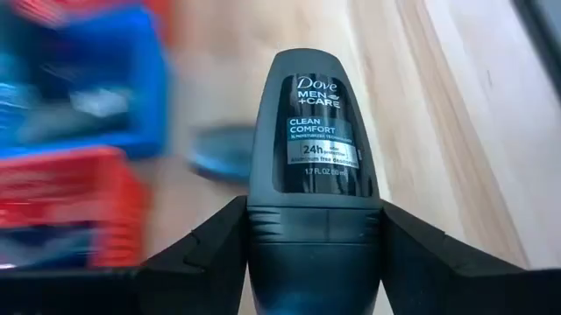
**Question:** Depth of the spot at (x=114, y=54) from the viewer?
**Answer:** About 0.254 m from the camera.

**Question:** In this photo, does the grey Dove roll-on at (x=316, y=141) lie less than 0.16 m from the point the shot was taken from?
**Answer:** yes

**Question:** How far away from the viewer does the spot at (x=398, y=252) sit?
**Answer:** That's 0.080 m.

**Question:** Compute the depth of the spot at (x=320, y=169) in camera coordinates.
**Answer:** 0.091 m from the camera.

